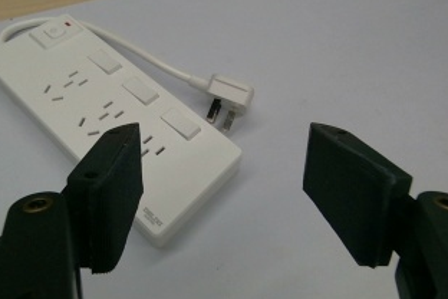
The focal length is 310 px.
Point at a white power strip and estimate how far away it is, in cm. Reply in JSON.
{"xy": [79, 88], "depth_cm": 24.1}
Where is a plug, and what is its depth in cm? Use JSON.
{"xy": [231, 92], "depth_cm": 23.9}
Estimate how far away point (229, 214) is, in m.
0.22
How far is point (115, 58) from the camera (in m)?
0.26
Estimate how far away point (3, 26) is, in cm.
30.7
